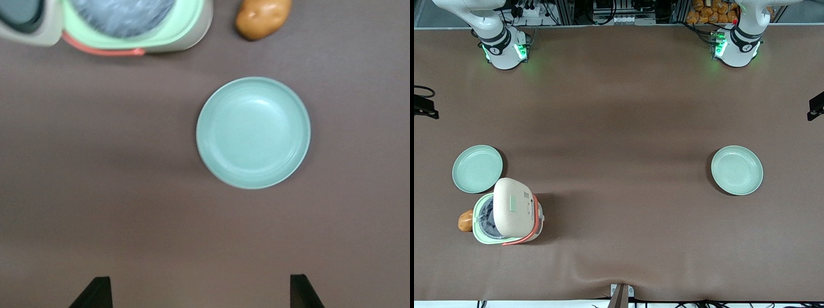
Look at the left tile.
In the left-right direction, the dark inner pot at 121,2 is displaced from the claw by 4.4 in to the left.
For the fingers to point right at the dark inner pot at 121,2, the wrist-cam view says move up.
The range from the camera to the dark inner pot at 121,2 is 13.9 in.
